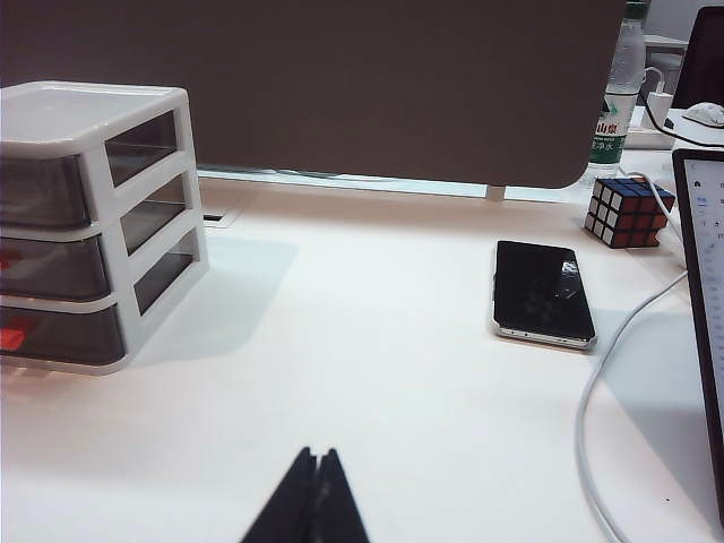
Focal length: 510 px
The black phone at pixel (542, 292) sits 18 inches from the camera.
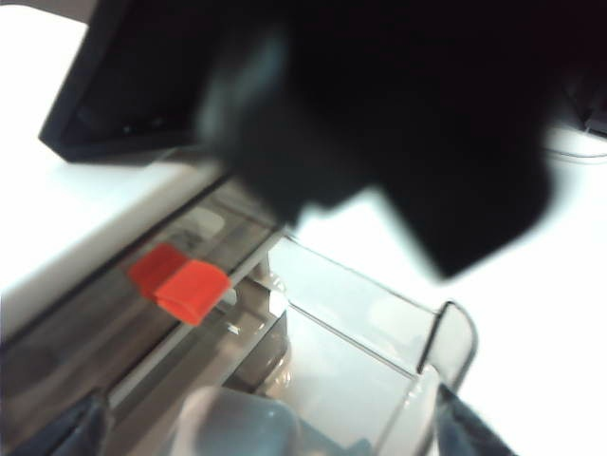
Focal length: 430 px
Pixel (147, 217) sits 4 inches from the camera.
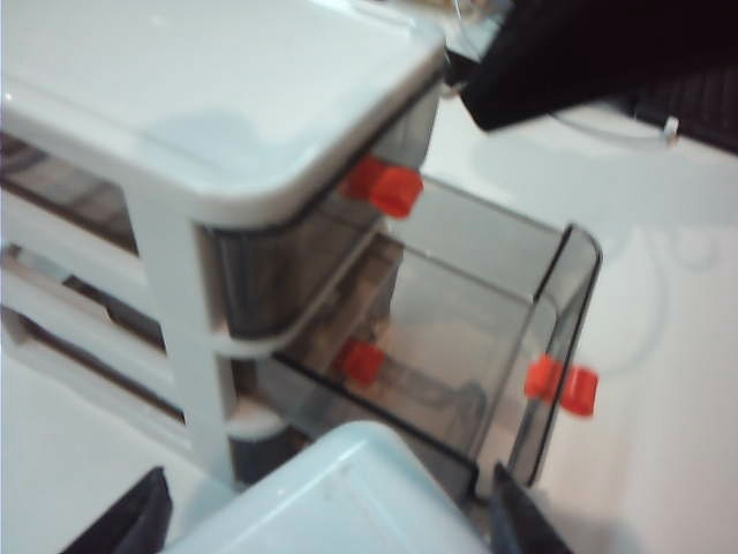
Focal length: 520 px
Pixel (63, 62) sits 6 inches from the camera.
